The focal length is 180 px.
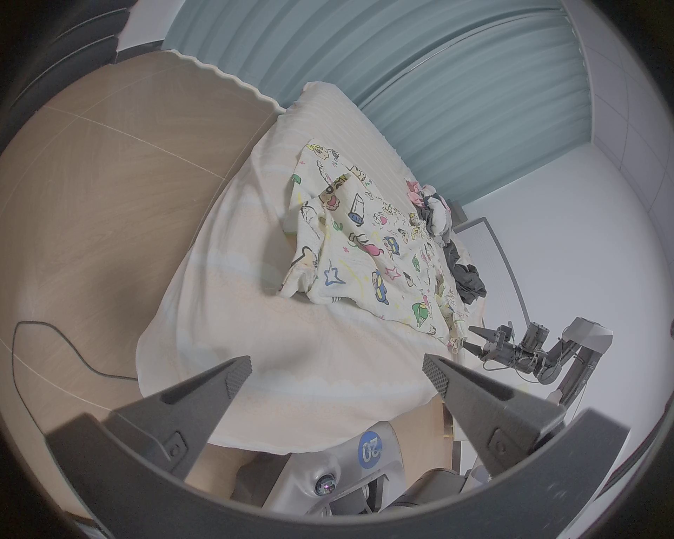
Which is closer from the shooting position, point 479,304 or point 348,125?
point 348,125

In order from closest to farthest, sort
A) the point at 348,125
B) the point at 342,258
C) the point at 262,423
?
the point at 262,423, the point at 342,258, the point at 348,125

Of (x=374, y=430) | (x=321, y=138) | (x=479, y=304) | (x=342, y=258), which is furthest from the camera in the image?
(x=479, y=304)

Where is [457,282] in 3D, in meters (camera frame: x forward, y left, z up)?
(0.790, -0.593, -0.064)

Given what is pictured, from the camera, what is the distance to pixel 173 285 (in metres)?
0.150

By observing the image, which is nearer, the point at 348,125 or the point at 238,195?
the point at 238,195

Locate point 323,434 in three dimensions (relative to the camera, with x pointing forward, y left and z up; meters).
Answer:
(0.129, 0.011, -0.150)

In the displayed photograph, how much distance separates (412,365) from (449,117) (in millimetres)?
1830

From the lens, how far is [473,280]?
0.747m

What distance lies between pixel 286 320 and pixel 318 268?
0.157ft

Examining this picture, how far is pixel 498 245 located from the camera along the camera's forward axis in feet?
4.741

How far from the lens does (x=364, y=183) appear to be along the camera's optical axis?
0.367 meters

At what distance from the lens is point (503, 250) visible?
1.405 metres

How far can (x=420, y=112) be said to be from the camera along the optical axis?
108.7cm

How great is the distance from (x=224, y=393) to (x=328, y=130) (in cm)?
51.7

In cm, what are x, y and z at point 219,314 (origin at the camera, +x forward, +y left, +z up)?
(11.3, 8.2, -3.2)

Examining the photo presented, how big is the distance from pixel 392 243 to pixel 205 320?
31.5 centimetres

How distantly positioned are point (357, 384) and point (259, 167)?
280mm

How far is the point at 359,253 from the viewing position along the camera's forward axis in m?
0.207

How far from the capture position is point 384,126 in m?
1.221

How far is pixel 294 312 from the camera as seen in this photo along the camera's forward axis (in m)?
0.143

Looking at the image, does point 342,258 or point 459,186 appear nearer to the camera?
point 342,258

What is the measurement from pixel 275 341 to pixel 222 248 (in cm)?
9.1
